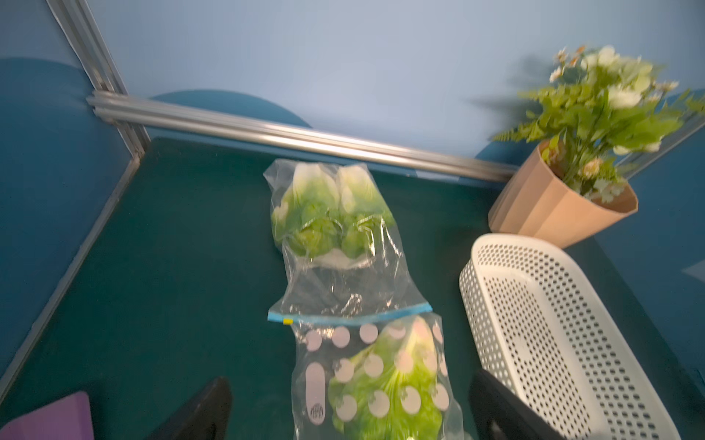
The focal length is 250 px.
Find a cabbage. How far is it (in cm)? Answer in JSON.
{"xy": [409, 358], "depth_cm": 32.2}
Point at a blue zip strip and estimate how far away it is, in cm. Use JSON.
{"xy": [424, 307], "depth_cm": 40.4}
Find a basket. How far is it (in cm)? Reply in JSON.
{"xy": [554, 350], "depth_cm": 45.5}
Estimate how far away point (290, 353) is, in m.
0.359
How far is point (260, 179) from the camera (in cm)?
51.6
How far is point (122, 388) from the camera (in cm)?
29.9
